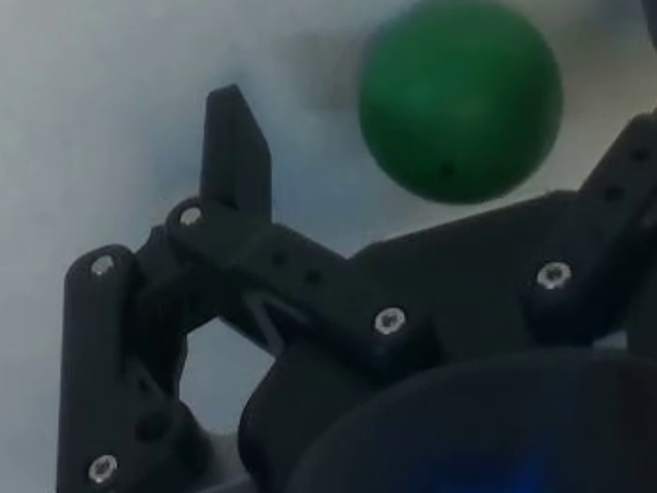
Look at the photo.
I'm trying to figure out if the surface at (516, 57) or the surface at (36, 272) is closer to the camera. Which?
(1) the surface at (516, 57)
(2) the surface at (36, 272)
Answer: (1) the surface at (516, 57)
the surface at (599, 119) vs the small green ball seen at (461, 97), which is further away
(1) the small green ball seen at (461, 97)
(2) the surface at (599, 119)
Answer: (2) the surface at (599, 119)
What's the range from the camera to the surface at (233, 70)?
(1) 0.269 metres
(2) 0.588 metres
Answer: (1) 0.269 metres
